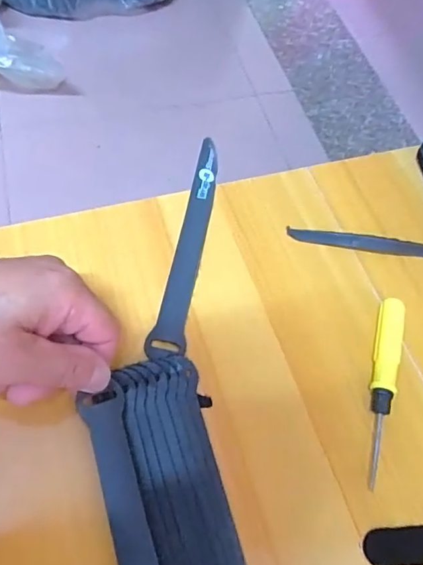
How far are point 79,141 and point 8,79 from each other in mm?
218

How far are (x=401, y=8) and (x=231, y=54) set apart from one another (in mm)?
944

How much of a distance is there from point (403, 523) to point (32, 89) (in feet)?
3.66

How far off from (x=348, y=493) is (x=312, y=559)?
42 millimetres

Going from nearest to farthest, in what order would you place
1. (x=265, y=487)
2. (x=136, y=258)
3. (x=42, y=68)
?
(x=265, y=487) → (x=136, y=258) → (x=42, y=68)

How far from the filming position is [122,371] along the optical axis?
297mm

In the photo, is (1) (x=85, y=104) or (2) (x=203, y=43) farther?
(2) (x=203, y=43)

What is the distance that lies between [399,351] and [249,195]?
157 millimetres

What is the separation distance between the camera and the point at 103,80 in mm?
1134

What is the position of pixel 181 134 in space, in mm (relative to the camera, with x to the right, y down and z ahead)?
(-70, -345, 1117)

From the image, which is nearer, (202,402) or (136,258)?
(202,402)

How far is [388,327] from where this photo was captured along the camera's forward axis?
0.34 m

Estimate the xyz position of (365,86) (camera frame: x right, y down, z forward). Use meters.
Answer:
(0.388, -0.494, 1.221)

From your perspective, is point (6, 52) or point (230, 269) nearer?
point (230, 269)

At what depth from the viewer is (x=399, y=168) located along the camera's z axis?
1.356ft

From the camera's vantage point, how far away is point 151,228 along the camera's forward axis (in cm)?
36.1

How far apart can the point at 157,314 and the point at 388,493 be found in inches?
6.91

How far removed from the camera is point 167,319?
328 mm

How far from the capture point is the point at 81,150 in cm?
107.7

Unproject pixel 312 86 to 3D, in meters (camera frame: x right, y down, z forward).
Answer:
(0.254, -0.493, 1.212)

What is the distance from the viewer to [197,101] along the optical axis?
3.794ft

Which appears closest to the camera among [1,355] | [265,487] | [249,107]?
[1,355]

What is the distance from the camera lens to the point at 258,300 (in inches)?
13.66
